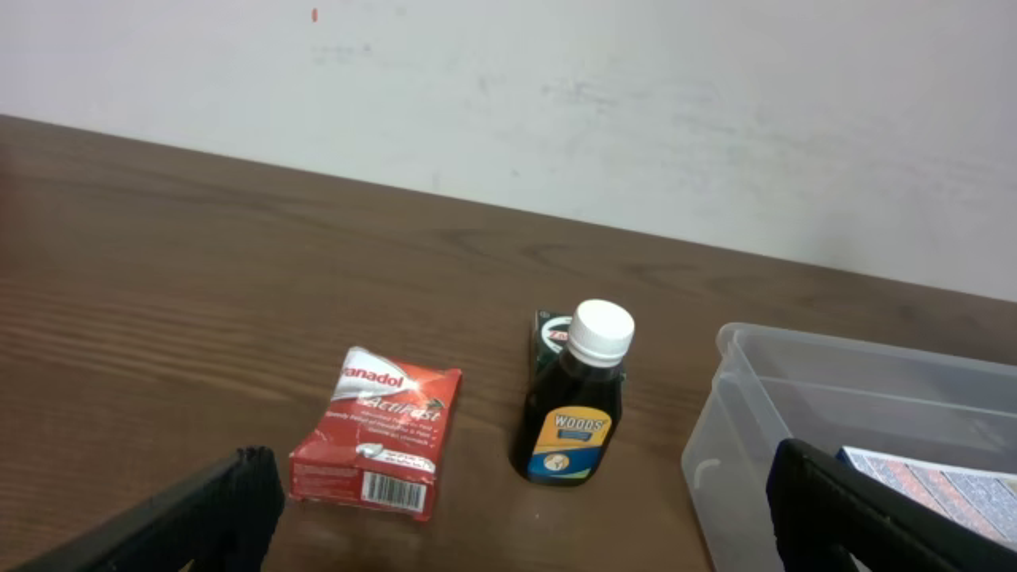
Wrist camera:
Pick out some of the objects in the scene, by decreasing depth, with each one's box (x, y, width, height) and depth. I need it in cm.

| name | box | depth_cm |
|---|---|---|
| dark green box | [531, 310, 41, 73] | 36.4 |
| clear plastic bin | [682, 324, 335, 248] | 31.0 |
| dark syrup bottle | [512, 300, 122, 186] | 26.1 |
| red medicine box | [289, 348, 173, 172] | 25.2 |

